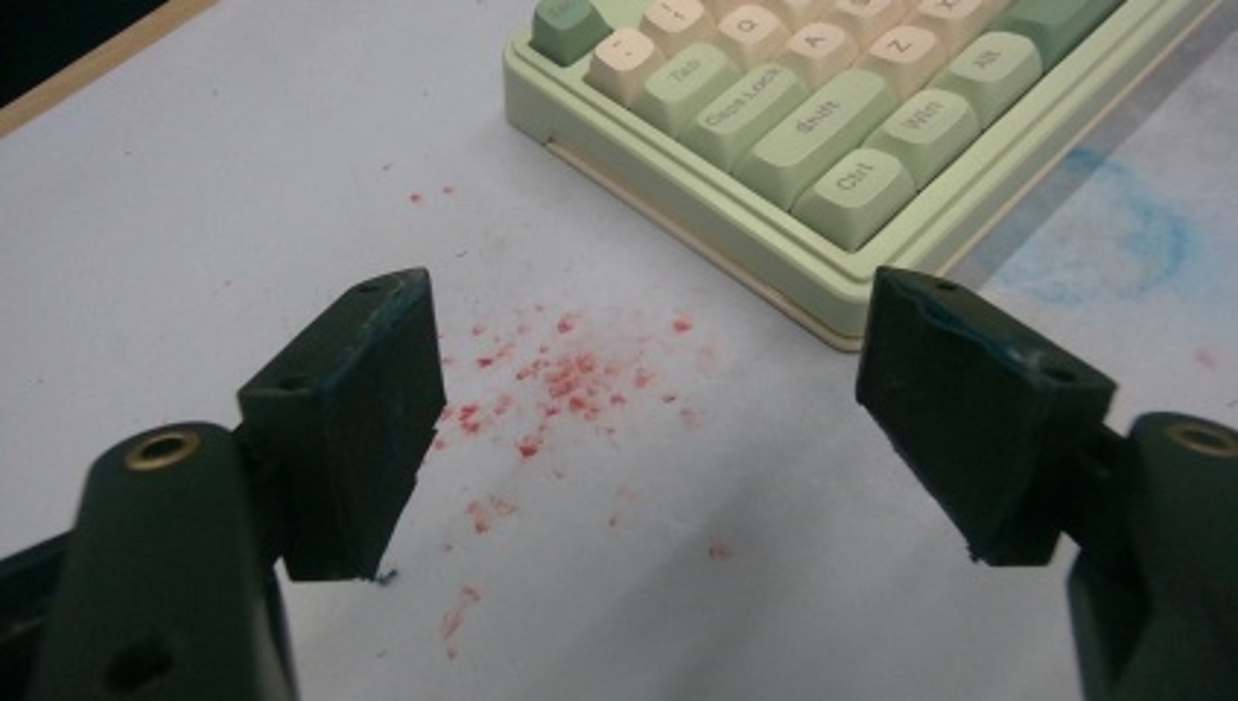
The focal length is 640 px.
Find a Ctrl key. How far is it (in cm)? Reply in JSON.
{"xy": [862, 194], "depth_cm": 13.7}
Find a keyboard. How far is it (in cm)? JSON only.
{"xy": [827, 135], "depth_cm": 14.7}
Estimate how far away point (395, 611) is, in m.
0.145
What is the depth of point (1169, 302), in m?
0.140
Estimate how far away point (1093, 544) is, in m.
0.071
